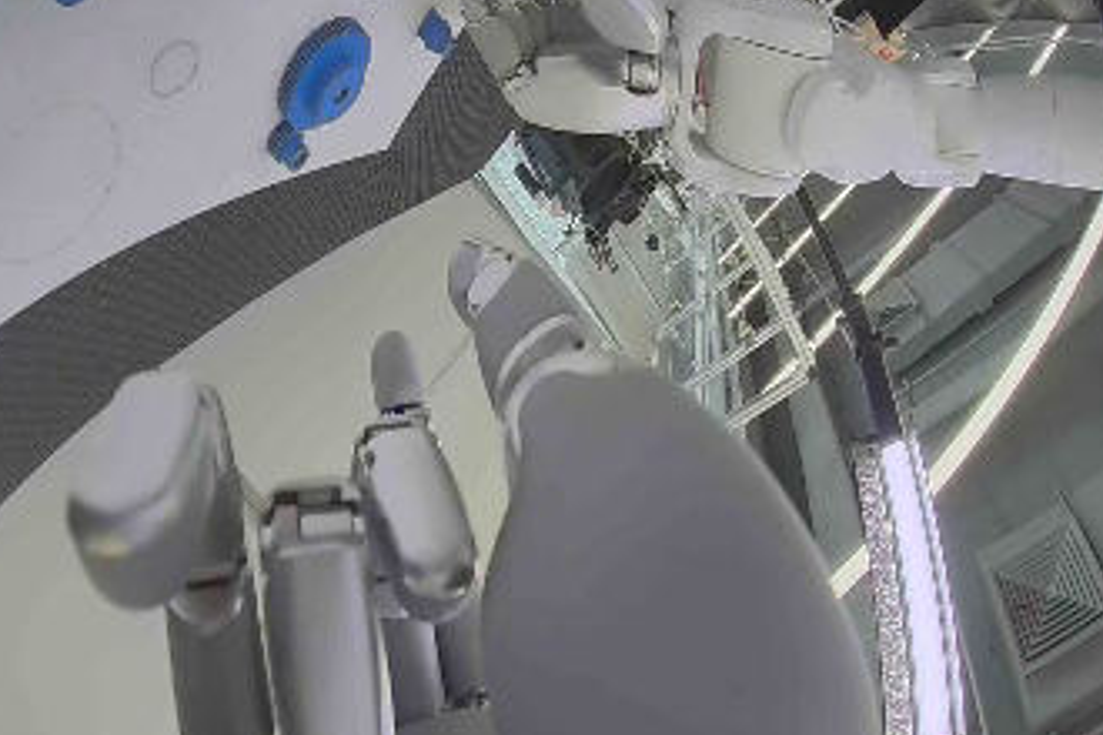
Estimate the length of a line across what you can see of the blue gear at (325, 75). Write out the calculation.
True size ~ 5.9 cm
Opposite edges: (297, 124), (357, 24)
Size in pixels = sqrt((357 - 297)**2 + (124 - 24)**2) = 117 px
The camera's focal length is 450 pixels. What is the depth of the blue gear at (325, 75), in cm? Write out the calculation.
Distance from the camera = focal length * true size / size in pixels = 450 * 5.9 / 117 = 22.7 cm
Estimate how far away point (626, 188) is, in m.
2.045
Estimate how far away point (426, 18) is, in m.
0.268
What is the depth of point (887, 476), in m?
0.555
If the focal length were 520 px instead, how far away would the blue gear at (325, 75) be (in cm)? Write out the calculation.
Distance from the camera = focal length * true size / size in pixels = 520 * 5.9 / 117 = 26.2 cm
